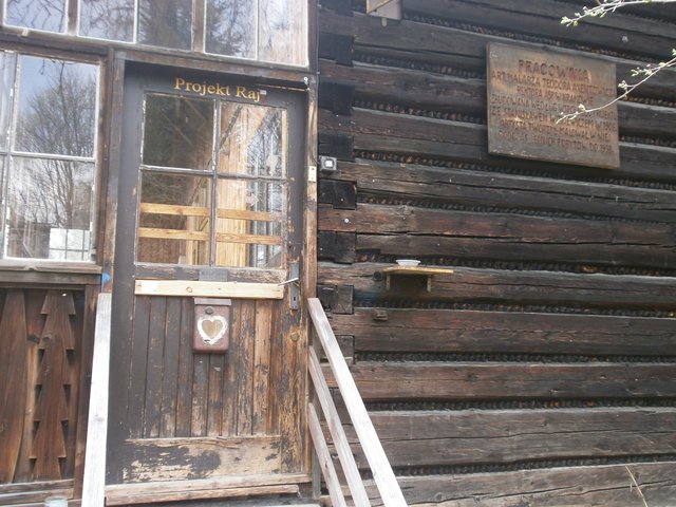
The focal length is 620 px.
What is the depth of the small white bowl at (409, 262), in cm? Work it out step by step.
Edge pixels: (396, 262), (420, 262)
Real span ≈ 12.5 cm
Apparent span = 420 - 396 = 24 px
Depth = focal length · real span / apparent span = 620 · 12.5 / 24 = 322.9 cm
